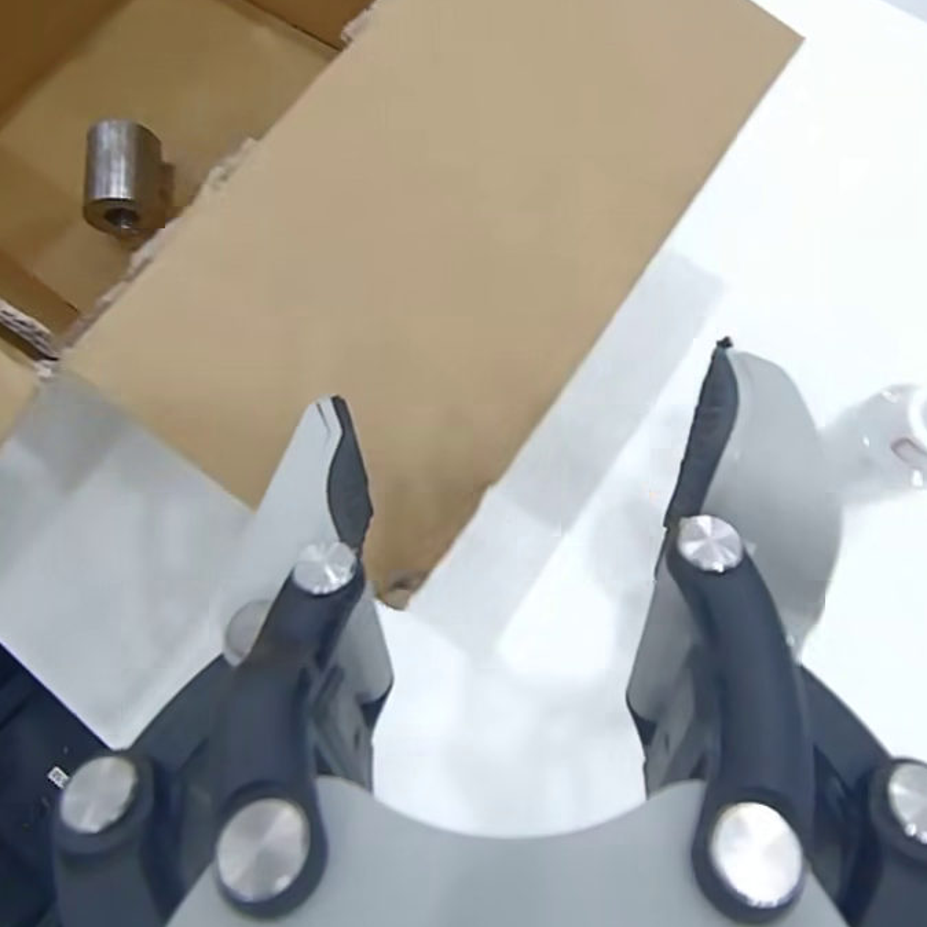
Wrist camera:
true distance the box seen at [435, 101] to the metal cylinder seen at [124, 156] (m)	0.24
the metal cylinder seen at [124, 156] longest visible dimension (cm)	6
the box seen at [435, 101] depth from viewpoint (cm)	20
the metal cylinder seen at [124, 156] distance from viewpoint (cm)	34
